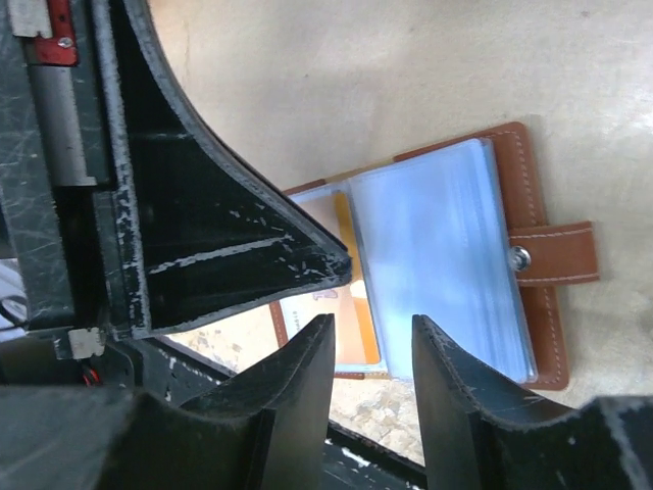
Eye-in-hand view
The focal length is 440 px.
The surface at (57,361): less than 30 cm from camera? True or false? false
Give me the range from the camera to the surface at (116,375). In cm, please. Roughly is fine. 38 cm
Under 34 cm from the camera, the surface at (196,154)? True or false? true
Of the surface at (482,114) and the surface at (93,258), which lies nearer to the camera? the surface at (93,258)
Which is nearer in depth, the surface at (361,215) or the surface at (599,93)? the surface at (599,93)
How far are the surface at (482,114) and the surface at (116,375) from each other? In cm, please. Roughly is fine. 35 cm
